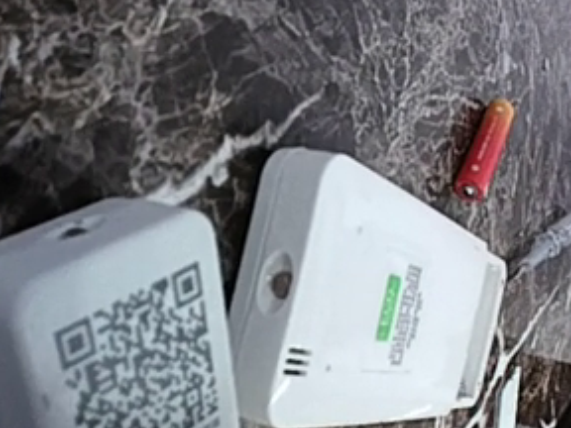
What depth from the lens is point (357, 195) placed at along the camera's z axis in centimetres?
13.5

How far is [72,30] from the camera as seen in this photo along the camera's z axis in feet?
0.319

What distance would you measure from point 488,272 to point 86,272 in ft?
0.567

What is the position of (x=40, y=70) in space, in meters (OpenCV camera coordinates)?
(-0.035, -0.021, 0.094)

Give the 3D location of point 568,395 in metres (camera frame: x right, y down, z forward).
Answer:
(0.210, 0.129, 0.459)

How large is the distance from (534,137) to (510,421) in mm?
139

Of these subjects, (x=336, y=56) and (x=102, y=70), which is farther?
(x=336, y=56)

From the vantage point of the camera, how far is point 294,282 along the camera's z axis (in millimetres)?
124

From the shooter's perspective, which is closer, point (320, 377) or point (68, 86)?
point (68, 86)

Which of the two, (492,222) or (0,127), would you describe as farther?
(492,222)

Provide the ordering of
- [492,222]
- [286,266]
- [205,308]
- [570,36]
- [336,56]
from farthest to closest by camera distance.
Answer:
[570,36]
[492,222]
[336,56]
[286,266]
[205,308]

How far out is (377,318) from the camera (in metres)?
0.148

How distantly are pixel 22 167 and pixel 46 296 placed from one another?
2.7 cm

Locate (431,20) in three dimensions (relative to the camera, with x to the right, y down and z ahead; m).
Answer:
(0.045, -0.057, 0.198)

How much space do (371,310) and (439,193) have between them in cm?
7.8

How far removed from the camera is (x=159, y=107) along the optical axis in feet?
0.372

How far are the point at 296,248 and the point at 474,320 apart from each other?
11.6 centimetres

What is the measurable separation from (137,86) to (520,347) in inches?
10.58

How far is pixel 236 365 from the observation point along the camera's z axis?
12.5 cm

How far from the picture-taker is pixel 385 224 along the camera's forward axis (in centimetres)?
14.6

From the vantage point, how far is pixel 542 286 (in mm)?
340

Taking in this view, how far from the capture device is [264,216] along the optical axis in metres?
0.130

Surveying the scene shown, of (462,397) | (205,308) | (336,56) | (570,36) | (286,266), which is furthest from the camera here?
(570,36)
